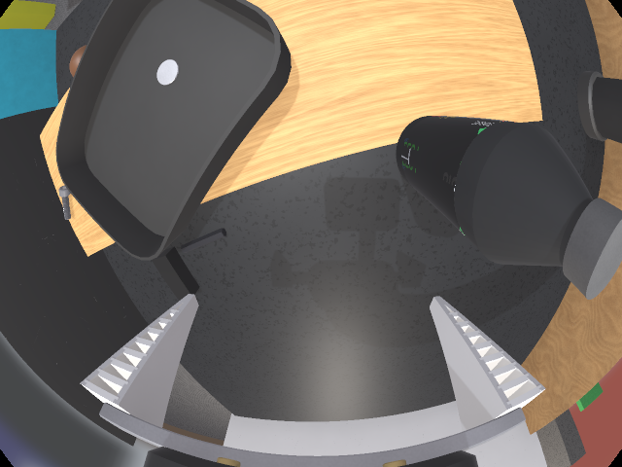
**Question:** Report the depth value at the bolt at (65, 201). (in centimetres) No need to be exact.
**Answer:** Estimated at 20 centimetres.

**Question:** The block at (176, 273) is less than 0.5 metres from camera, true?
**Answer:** Yes.

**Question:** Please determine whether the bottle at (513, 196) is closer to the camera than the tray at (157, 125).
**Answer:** Yes.

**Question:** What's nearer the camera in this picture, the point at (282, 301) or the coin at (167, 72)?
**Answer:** It looks like the coin at (167, 72) is nearer.

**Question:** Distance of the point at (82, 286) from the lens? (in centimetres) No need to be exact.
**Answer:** That's 40 centimetres.

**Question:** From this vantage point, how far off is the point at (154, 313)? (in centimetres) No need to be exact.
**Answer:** About 29 centimetres.

